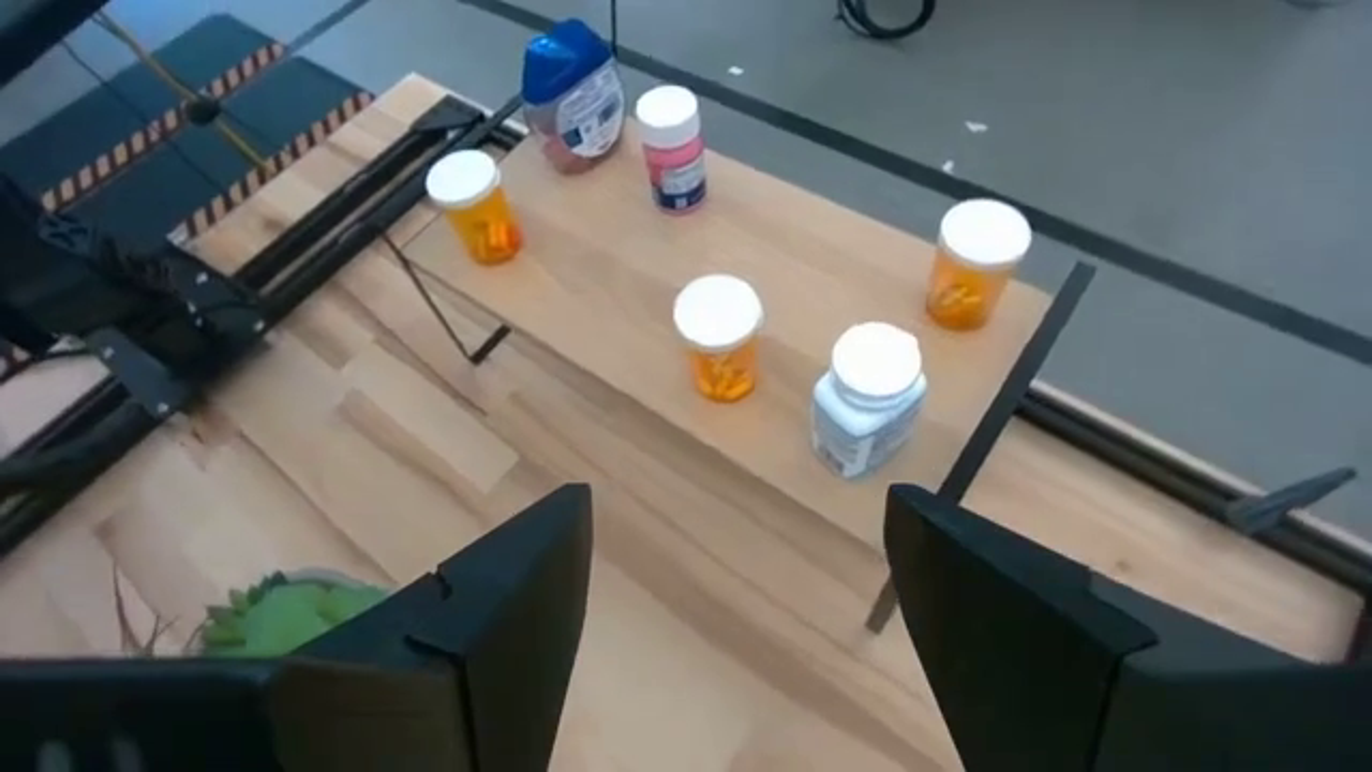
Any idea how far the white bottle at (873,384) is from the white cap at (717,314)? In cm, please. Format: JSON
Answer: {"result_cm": 9.1}
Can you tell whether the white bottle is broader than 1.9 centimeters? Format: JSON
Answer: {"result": true}
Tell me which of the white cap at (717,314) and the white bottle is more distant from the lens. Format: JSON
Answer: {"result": "white cap"}
